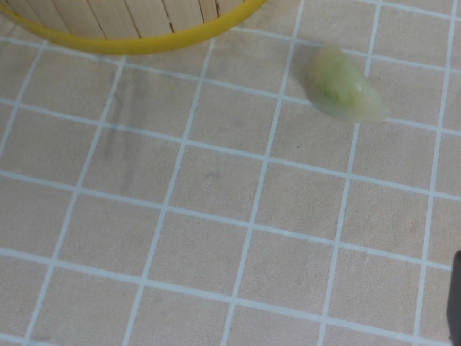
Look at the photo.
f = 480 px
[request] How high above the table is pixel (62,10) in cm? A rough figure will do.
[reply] Its height is 4 cm.
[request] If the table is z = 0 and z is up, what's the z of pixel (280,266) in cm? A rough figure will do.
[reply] It's 0 cm up.
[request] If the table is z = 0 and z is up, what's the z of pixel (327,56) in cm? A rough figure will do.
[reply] Its height is 2 cm.
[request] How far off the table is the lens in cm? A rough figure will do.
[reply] It's 26 cm up.
